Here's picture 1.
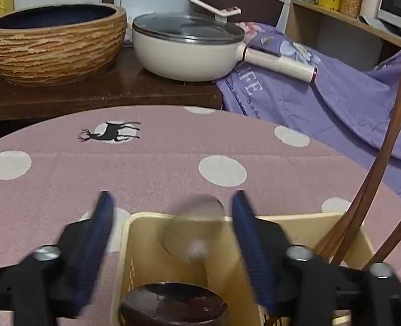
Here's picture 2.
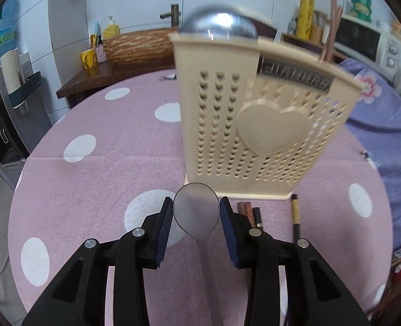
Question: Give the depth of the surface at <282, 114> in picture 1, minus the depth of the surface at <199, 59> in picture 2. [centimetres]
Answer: 60.1 centimeters

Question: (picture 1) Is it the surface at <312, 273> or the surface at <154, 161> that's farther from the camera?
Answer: the surface at <154, 161>

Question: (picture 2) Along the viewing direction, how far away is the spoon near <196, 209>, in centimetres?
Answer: 12.3 centimeters

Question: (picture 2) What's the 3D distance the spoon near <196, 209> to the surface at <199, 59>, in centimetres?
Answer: 10.3 centimeters

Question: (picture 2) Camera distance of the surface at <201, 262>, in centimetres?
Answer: 13.3 centimeters

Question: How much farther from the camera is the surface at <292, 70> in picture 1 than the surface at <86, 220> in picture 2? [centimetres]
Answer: 47.3 centimeters

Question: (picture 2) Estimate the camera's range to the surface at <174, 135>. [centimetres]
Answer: 24.8 centimeters

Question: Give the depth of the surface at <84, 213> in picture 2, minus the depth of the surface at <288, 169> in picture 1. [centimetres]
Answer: -29.9 centimeters

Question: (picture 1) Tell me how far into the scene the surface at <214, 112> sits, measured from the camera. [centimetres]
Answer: 56.9 centimeters

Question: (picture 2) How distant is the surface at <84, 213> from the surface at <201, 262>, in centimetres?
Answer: 14.3 centimeters

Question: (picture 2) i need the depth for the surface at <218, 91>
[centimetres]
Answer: 8.9 centimeters

